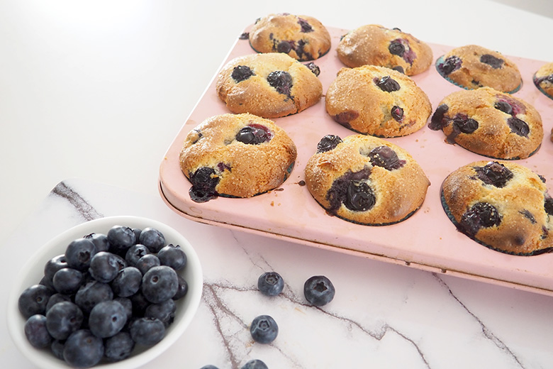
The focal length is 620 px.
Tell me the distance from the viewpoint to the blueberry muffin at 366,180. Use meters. Maybe 0.378 meters.
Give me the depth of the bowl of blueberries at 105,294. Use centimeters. About 30.0 centimeters from the camera.
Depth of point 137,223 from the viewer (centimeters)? 34.0 centimeters.
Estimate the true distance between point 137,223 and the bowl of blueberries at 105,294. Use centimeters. It's about 5.2 centimeters.
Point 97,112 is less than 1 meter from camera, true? Yes.
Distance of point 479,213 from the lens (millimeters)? 366 millimeters, roughly.
